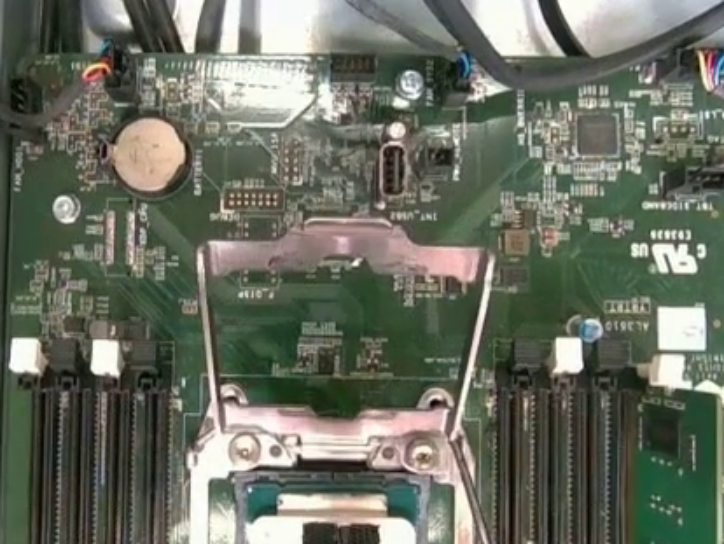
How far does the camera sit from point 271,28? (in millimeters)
Around 208 mm
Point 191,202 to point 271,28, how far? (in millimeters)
Around 61 mm
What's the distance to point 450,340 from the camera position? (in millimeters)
Around 190 mm
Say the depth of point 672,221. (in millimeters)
Around 197 mm
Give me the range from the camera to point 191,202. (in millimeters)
Around 188 mm
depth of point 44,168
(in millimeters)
Around 186 mm
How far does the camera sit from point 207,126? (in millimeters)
Around 190 mm
